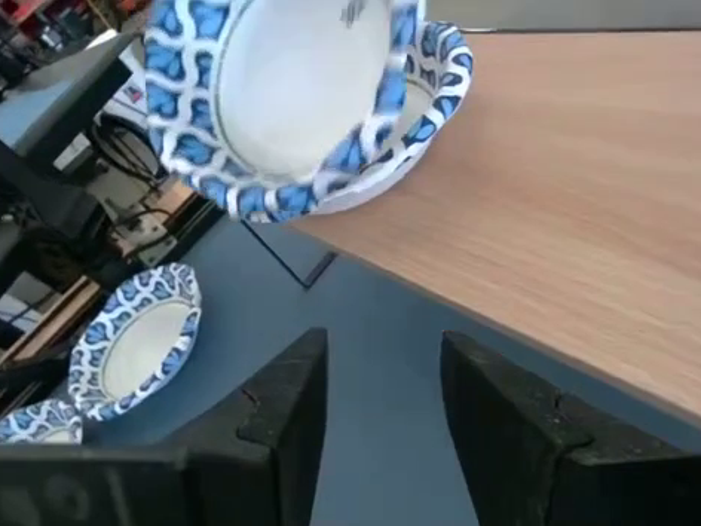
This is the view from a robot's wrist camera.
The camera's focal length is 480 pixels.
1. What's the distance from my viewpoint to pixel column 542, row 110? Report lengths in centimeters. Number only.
28
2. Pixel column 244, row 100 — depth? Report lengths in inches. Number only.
13
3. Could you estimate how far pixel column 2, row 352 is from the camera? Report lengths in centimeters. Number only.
72
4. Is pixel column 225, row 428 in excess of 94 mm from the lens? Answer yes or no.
no
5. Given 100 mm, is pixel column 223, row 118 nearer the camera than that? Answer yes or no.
no
